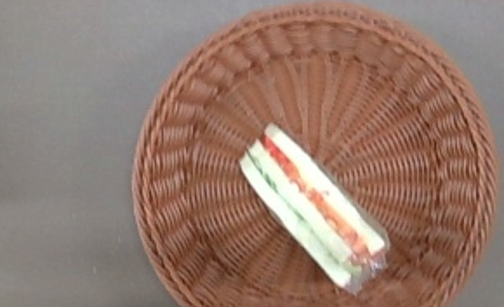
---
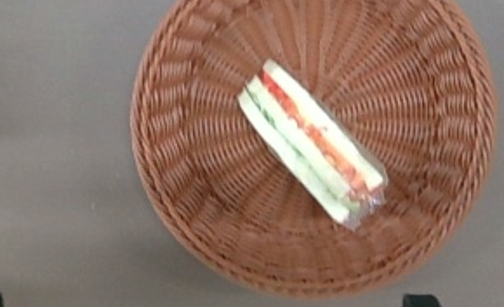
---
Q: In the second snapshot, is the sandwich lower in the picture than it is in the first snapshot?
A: no
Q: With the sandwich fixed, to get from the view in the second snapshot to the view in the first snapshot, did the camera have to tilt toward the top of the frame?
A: yes
